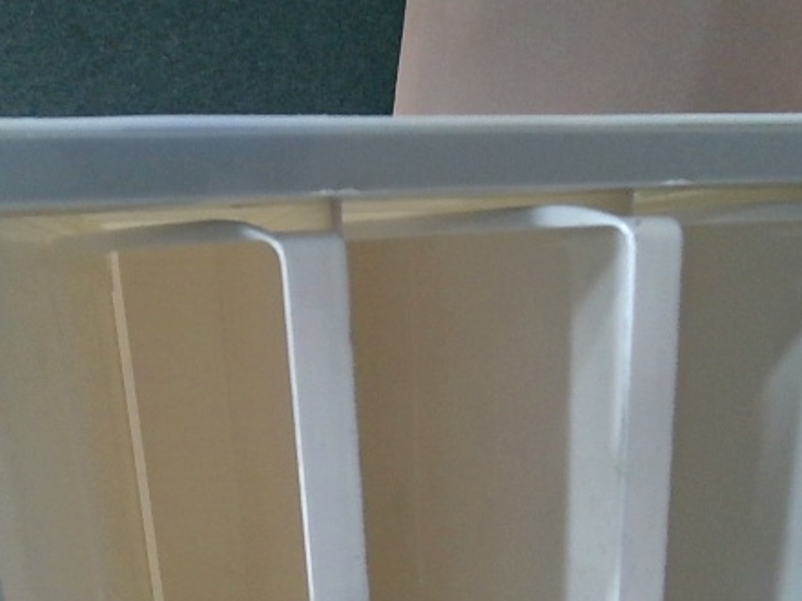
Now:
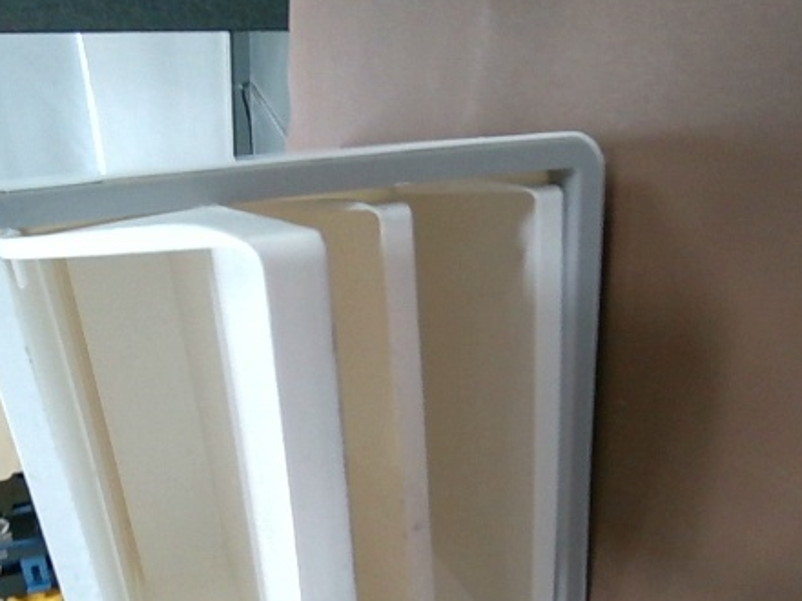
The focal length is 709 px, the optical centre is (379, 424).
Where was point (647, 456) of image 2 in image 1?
out of view
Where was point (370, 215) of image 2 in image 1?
[611, 232]
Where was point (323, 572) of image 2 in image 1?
moved
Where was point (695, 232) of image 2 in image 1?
out of view
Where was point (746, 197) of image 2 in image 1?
out of view
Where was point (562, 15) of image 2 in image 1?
out of view
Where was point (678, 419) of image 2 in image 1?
out of view
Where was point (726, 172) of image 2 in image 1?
out of view
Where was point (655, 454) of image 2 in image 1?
out of view
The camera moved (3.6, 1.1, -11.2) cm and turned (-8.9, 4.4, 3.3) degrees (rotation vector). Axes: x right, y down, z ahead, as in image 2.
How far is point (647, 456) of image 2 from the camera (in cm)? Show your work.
In image 1: out of view, so can't triangulate
Estimated depth ≈ 28.9 cm
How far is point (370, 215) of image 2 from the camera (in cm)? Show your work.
In image 1: (611, 232)
Lens distortion: small
Without the rotation = (611, 232) rotated by (8.9, -4.4, -3.3) degrees = (549, 101)
Parallax in x = 549 - 370 = 179 px
Pixels from centre = 549 - 379 = 170 px
Depth = (focal length · move right - pixels from centre · move ahead) / parallax = (709 · 3.6 - 170 · (-11.2)) / 179 = (2552.4 - (-1904)) / 179 = 4456.4 / 179 = 24.9 cm
